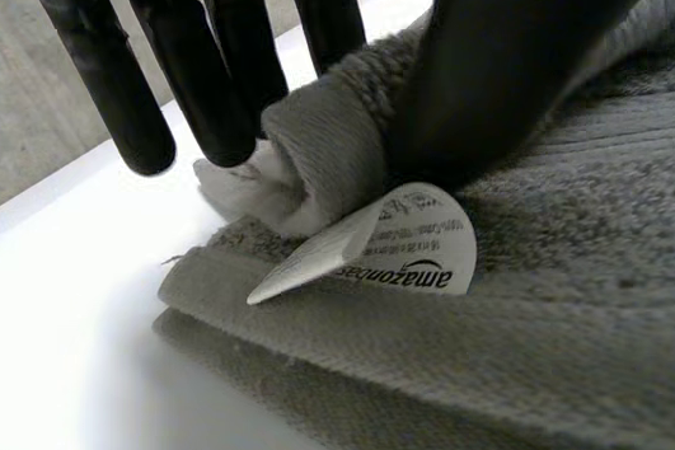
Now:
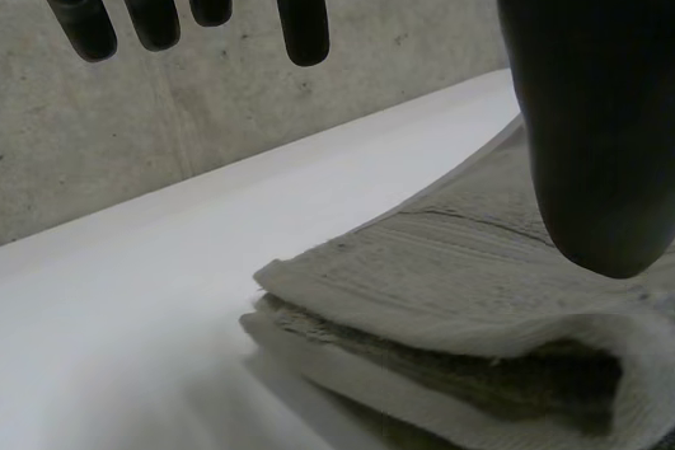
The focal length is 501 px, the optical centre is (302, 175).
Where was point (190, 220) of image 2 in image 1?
[80, 200]
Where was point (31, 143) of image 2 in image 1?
out of view
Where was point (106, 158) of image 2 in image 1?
out of view
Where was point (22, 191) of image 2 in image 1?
out of view
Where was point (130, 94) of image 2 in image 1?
out of view
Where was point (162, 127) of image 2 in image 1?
[26, 100]
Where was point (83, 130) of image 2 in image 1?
out of view
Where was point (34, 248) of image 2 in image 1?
out of view
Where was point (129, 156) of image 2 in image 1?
out of view
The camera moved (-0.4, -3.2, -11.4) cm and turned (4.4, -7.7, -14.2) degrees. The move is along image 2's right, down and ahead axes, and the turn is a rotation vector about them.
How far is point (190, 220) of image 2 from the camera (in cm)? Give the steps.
In image 1: (80, 200)
Lens distortion: small
With the camera's turn undone = (80, 200) rotated by (-4.4, 7.7, 14.2) degrees = (151, 191)
Parallax in x = 151 - 190 = -39 px
Pixels from centre = 151 - 302 = -151 px
Depth = (focal length × move right - pixels from centre × move ahead) / parallax = (501 × (-0.4) - (-151) × (-11.4)) / (-39) = (-200.4 - 1721.4) / (-39) = -1921.8 / (-39) = 49.3 cm
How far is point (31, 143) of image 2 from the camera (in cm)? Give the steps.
In image 1: out of view, so can't triangulate
Depth ≈ 59.2 cm
